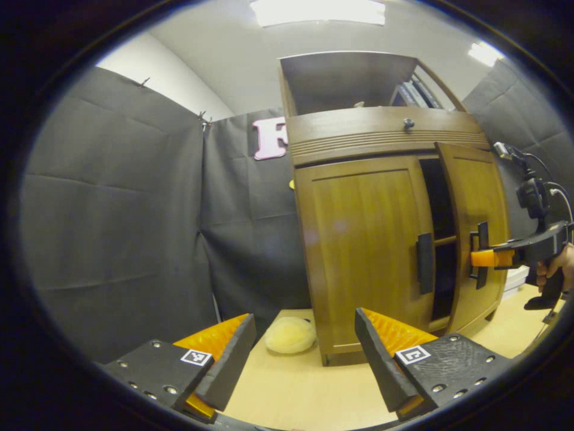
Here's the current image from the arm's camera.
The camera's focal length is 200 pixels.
What depth does the camera see the brown wooden shoe cabinet at (x=381, y=134) at?
A: 29.9 inches
B: 59.4 inches
C: 15.0 inches

C: 15.0 inches

Need depth of the spot at pixel (x=238, y=297) from the camera.
A: 8.5 inches
B: 18.0 inches
C: 37.8 inches

C: 37.8 inches

How far does the spot at pixel (x=403, y=329) lie from the point of view of this shot?
A: 2.4 inches
B: 3.4 inches

B: 3.4 inches

What's nearer the camera in this picture, the spot at pixel (x=153, y=238) or the spot at pixel (x=232, y=121)?
A: the spot at pixel (x=153, y=238)
B: the spot at pixel (x=232, y=121)

A: the spot at pixel (x=153, y=238)

How far away does the spot at pixel (x=412, y=239) sit from the point where this was shot?
A: 3.2 inches
B: 1.6 inches
C: 6.7 inches
D: 13.8 inches

D: 13.8 inches

For the log: distance between the brown wooden shoe cabinet at (x=381, y=134) and the spot at pixel (x=270, y=286)?
A: 65.3 inches
B: 36.2 inches

B: 36.2 inches

What's the length of the vector from the spot at pixel (x=412, y=239) to the spot at pixel (x=153, y=238)?
A: 36.1 inches
B: 18.8 inches
C: 69.1 inches
D: 132.4 inches

A: 36.1 inches

